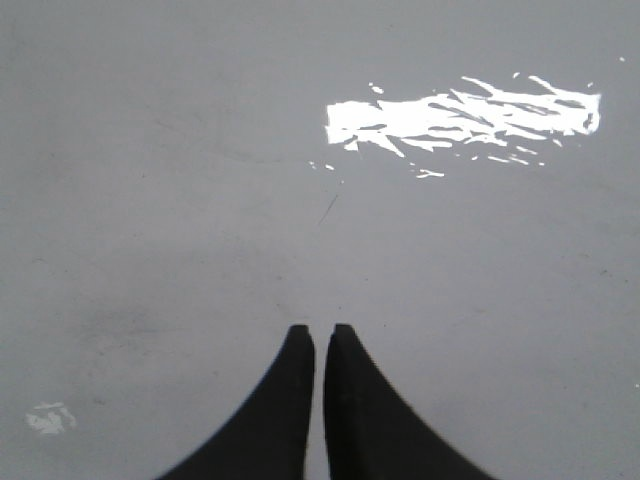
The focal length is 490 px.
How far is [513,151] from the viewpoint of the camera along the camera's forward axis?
0.232m

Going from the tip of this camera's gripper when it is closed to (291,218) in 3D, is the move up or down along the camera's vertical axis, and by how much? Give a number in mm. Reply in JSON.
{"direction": "up", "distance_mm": 34}

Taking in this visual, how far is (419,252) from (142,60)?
159 millimetres

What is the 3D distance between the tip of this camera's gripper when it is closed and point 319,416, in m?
0.103

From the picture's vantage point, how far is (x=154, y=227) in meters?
0.223

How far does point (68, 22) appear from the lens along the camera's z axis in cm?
24.1

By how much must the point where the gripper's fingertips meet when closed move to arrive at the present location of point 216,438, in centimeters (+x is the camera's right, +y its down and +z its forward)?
(-1.4, -0.3, -4.7)

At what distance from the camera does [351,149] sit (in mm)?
232

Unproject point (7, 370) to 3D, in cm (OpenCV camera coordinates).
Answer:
(-13.1, 6.3, 20.9)

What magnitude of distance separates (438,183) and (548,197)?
0.050m

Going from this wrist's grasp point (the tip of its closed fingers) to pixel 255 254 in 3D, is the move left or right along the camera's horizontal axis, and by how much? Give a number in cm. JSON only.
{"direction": "left", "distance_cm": 2.9}

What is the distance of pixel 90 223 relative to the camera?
22.3 cm

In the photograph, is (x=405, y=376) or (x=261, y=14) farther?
(x=261, y=14)

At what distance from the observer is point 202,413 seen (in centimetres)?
20.6

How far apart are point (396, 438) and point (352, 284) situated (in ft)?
0.485

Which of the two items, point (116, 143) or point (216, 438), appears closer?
point (216, 438)

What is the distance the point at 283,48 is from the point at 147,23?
6.7 cm

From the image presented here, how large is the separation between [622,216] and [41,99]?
0.272m

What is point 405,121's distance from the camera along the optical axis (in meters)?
0.235

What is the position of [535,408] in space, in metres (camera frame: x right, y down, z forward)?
(0.089, 0.078, 0.206)

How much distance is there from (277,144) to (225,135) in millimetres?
25

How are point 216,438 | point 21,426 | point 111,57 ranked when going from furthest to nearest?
point 111,57 → point 21,426 → point 216,438

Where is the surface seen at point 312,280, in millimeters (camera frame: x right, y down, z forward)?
(-4, 27, 219)

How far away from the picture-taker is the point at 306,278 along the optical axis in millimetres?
219

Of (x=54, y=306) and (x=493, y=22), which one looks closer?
(x=54, y=306)

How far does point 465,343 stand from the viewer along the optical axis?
8.36 inches

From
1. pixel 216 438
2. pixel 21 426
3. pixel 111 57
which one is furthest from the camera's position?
pixel 111 57
